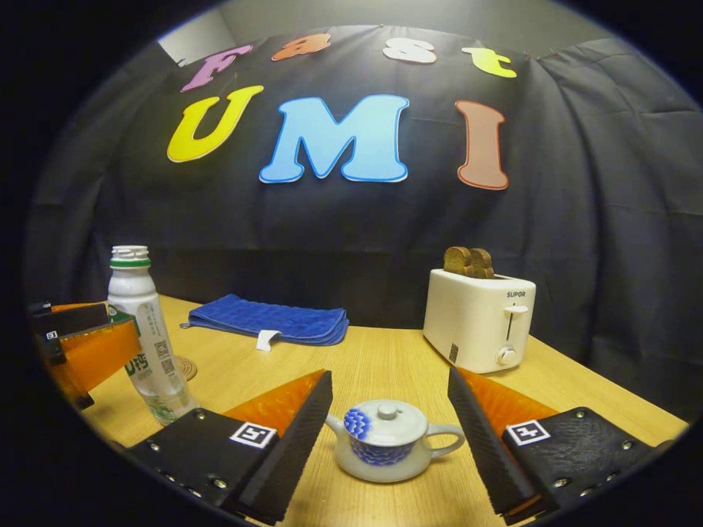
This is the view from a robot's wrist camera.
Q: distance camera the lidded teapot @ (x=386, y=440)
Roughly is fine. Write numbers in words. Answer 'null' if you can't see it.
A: one hundred fifteen millimetres
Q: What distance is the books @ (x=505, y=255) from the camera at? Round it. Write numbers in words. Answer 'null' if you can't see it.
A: null
